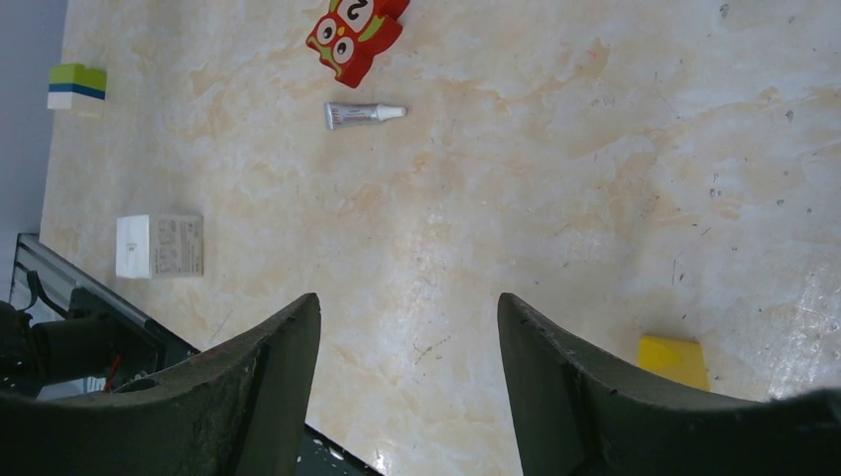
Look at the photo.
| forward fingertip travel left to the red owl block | 20.6 centimeters |
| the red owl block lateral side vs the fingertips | left |
